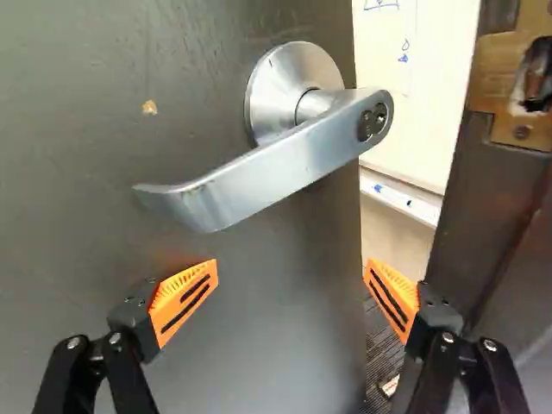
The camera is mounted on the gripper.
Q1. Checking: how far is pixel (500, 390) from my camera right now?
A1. Depth: 7.8 cm.

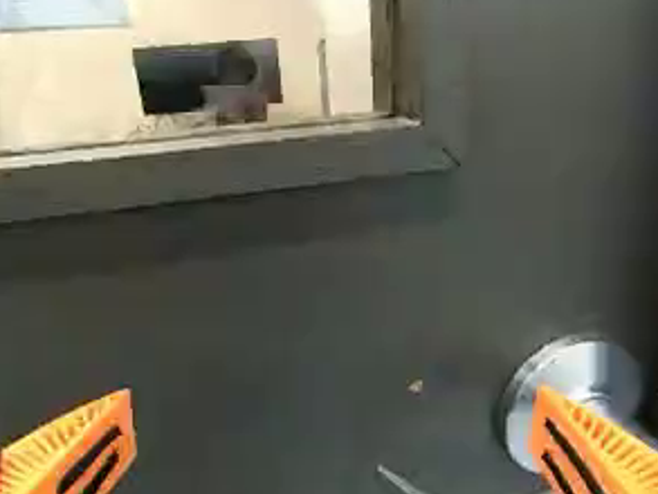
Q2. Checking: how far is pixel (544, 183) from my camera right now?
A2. Depth: 25.8 cm.

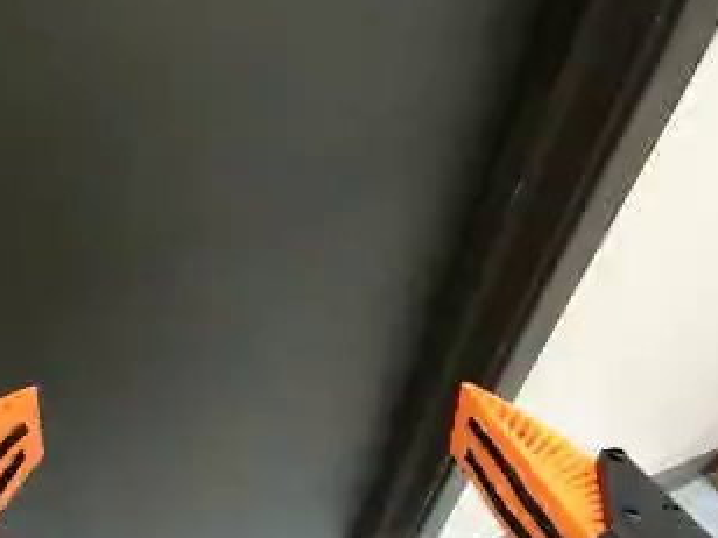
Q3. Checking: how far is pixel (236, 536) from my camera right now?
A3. Depth: 68.5 cm.

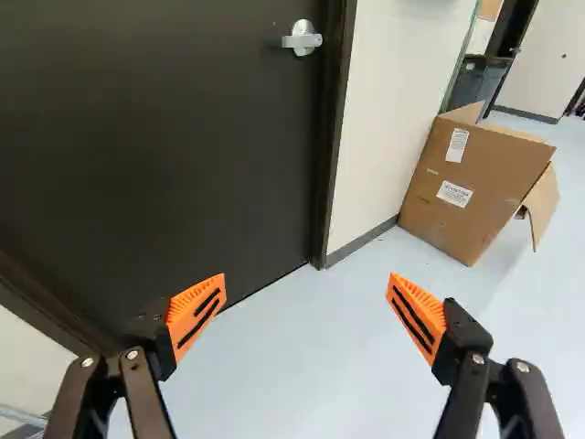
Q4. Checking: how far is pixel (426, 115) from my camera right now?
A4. Depth: 100.4 cm.

